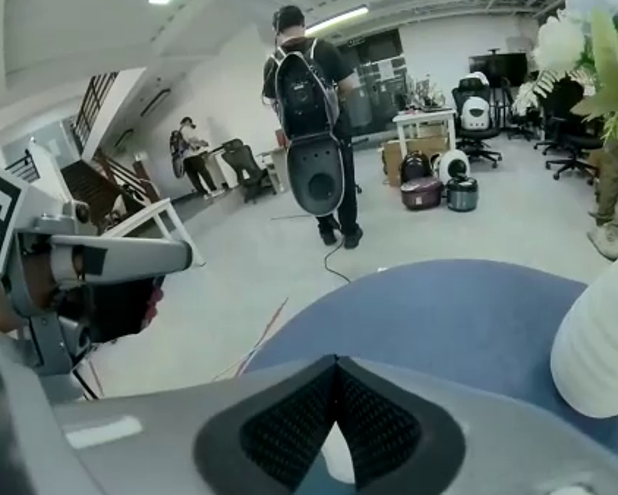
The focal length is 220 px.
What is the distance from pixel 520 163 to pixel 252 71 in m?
4.103

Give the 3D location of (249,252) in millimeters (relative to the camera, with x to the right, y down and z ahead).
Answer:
(-576, 49, 2144)

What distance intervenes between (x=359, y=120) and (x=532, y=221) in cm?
490.5

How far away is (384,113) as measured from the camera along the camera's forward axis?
15.359ft

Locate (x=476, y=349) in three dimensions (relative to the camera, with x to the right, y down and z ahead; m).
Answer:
(0.165, 0.103, 0.172)

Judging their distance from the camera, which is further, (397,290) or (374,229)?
(374,229)

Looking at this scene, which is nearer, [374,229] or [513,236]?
[513,236]

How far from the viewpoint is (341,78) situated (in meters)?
1.115

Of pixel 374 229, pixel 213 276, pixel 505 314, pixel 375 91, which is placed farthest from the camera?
pixel 375 91

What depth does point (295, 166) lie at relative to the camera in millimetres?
1289

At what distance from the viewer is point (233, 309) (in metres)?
1.475

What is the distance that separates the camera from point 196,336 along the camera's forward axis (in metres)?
1.368

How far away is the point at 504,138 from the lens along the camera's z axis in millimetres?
3015

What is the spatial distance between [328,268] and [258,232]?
4.184 ft

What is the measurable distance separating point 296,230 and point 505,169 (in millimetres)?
2543

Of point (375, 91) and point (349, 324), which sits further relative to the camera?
point (375, 91)

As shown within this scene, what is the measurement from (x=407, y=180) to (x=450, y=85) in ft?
12.548

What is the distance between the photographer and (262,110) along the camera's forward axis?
330.1 centimetres

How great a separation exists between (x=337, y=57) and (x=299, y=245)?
4.645ft

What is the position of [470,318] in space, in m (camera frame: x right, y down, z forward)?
(0.179, 0.081, 0.202)

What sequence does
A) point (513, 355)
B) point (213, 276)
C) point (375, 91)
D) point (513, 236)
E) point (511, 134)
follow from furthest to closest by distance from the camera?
1. point (375, 91)
2. point (511, 134)
3. point (213, 276)
4. point (513, 236)
5. point (513, 355)

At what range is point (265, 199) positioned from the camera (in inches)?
142.81

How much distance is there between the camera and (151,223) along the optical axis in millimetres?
4025
